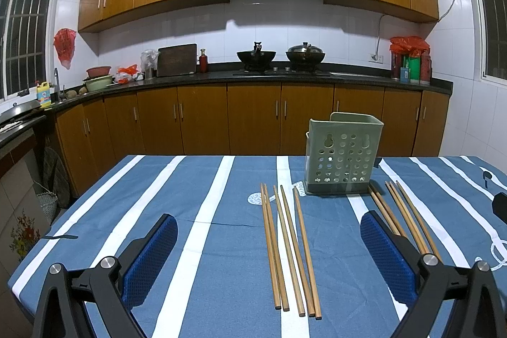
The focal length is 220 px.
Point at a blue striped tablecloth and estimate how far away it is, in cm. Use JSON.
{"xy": [213, 262], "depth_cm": 25.8}
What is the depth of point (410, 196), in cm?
38.8
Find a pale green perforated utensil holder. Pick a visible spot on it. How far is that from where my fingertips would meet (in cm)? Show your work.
Where the fingertips would meet: pixel (268, 208), depth ≈ 13.1 cm
Pale green perforated utensil holder: pixel (343, 155), depth ≈ 38.0 cm
Ahead = object depth - fingertip depth = 38.0 - 13.1 = 24.9 cm
Right of the fingertips ≈ 13.3 cm
Down from the fingertips ≈ -2.7 cm
Distance = √(ahead² + right² + down²) = √(24.9² + 13.3² + (-2.7)²) = 28.4 cm
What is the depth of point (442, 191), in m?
0.392
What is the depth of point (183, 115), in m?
1.582
